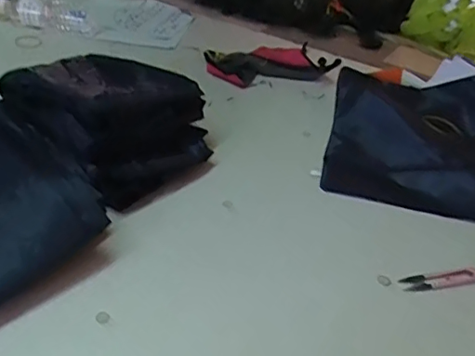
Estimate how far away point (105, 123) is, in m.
0.762
